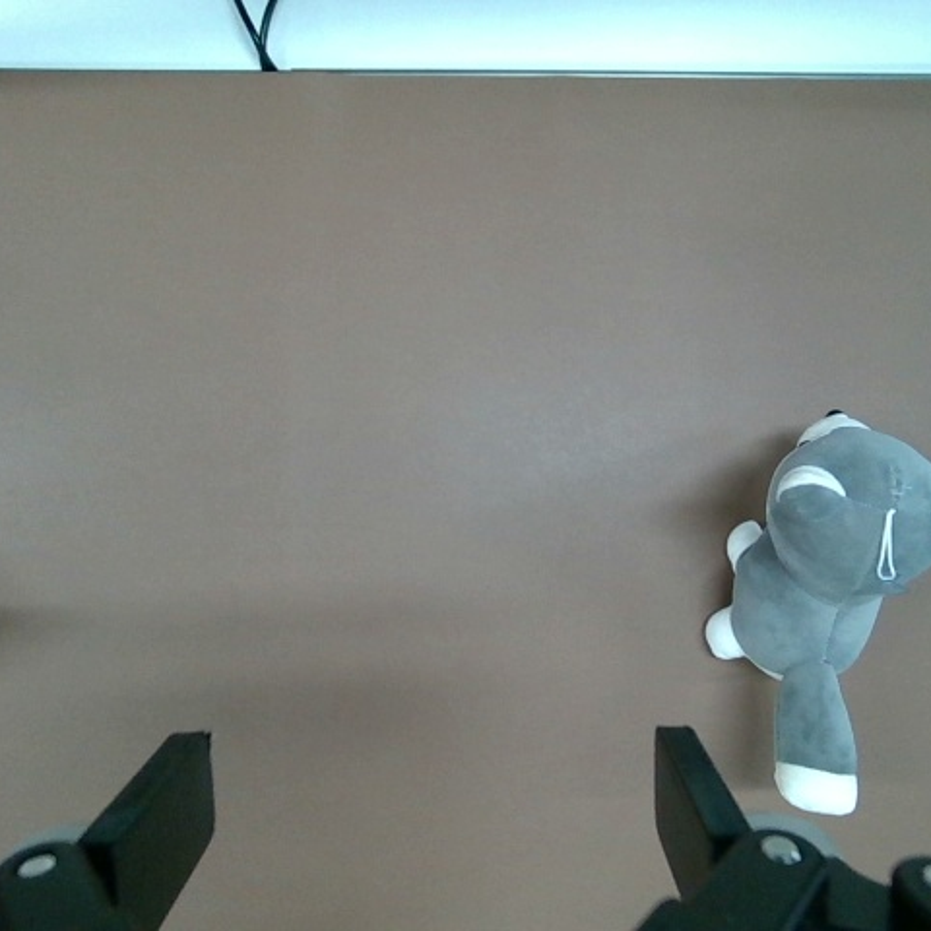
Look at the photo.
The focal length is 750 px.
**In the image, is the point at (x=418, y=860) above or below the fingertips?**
below

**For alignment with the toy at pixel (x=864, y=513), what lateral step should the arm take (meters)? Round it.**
right: 0.25

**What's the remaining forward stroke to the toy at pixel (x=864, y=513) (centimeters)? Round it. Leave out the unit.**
30

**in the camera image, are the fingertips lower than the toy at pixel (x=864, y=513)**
yes

